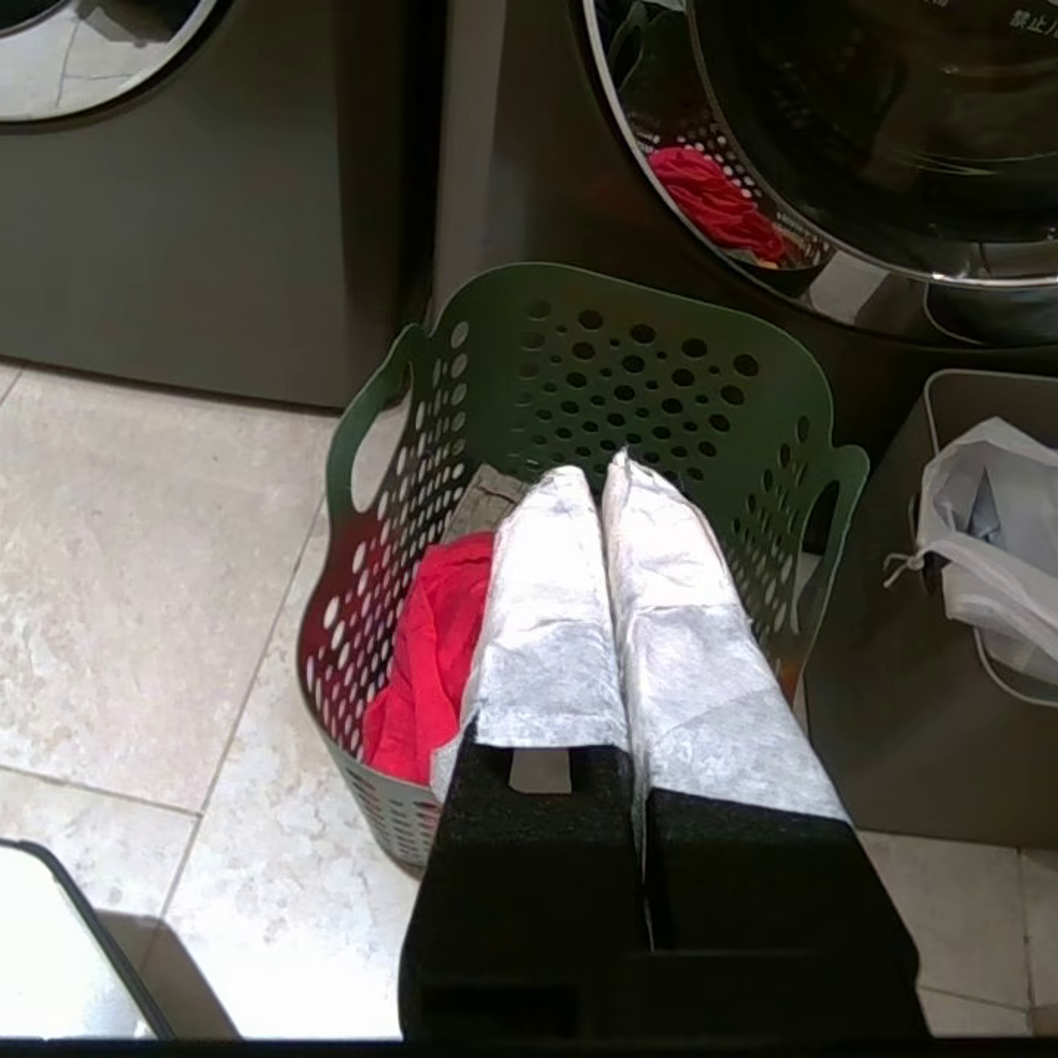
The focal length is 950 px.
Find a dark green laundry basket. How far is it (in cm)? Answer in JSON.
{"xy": [578, 365], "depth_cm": 73.6}
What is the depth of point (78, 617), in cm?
81.4
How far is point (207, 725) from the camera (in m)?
0.78
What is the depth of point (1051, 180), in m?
0.59
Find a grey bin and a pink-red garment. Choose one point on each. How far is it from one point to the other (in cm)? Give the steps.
Grey bin: at (969, 758), depth: about 65.0 cm
Pink-red garment: at (695, 181), depth: about 61.9 cm
Offset in the image plane: about 43.3 cm
Depth offset = 65.0 - 61.9 = 3.1 cm
Distance = sqrt(offset in the image plane^2 + depth offset^2) = sqrt(43.3^2 + 3.1^2) = 43.4 cm
